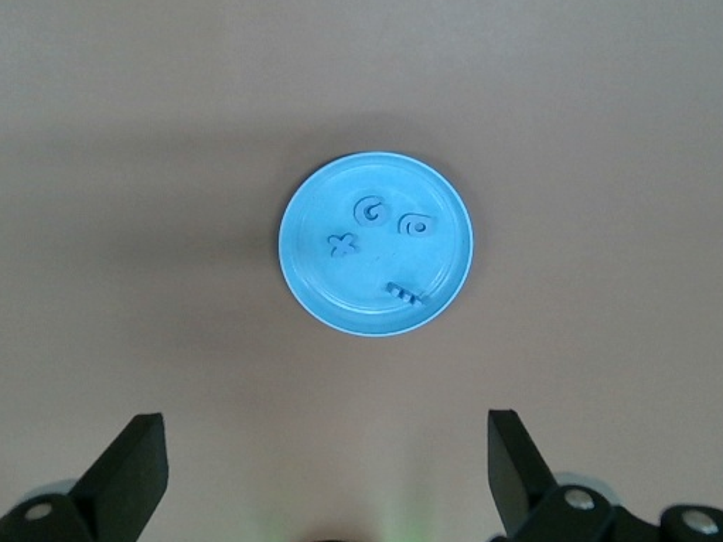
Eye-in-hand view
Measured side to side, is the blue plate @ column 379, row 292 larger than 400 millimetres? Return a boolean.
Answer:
false
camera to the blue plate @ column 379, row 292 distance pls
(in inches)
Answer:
I'd say 23.2 inches.
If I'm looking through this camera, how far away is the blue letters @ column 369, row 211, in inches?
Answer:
22.2 inches.
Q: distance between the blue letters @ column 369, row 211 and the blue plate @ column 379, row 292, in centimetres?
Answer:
9.1 centimetres
